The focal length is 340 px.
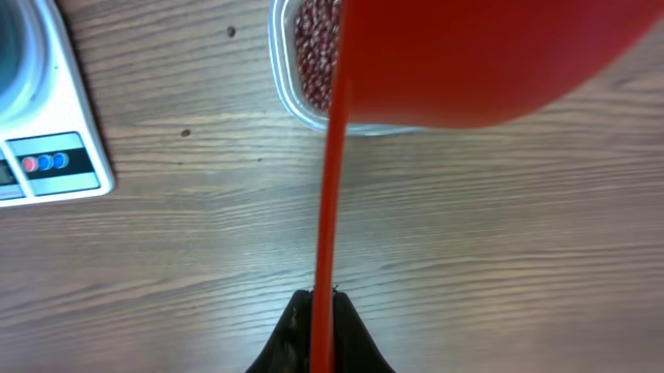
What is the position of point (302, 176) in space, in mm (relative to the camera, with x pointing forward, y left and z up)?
(324, 26, 8)

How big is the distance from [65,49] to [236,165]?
16.7cm

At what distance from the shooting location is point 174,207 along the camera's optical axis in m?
0.333

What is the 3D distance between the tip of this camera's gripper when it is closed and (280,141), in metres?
0.238

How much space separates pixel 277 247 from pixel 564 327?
325 millimetres

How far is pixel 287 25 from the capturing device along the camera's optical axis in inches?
8.96

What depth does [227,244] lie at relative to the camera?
1.126ft

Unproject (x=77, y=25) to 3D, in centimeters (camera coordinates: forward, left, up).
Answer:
(29.0, 21.9, 13.9)

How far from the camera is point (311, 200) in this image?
330mm

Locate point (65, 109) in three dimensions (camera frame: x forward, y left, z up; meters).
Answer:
(0.287, 0.226, 0.065)

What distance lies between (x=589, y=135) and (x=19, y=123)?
513 millimetres

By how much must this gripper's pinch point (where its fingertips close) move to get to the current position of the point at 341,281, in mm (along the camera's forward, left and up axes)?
(258, -14, -66)

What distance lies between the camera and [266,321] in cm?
36.7

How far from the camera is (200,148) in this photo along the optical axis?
12.51 inches

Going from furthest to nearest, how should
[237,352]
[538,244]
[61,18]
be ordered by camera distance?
[237,352], [538,244], [61,18]

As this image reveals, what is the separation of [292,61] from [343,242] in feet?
0.597

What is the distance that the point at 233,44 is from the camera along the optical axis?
29.4 cm

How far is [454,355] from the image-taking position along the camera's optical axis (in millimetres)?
376

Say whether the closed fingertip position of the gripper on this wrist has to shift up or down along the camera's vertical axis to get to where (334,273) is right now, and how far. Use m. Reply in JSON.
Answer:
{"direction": "down", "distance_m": 0.057}

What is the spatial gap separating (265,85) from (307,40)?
63 millimetres

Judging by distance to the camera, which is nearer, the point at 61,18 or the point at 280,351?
the point at 280,351

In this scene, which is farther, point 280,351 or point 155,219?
point 155,219

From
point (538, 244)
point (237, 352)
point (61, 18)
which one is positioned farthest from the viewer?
point (237, 352)

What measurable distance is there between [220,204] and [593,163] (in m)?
0.363

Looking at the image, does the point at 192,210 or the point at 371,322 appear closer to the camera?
the point at 192,210

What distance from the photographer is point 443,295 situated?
0.356m

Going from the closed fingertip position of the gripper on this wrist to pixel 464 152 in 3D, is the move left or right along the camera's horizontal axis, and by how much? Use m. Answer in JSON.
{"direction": "right", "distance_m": 0.128}
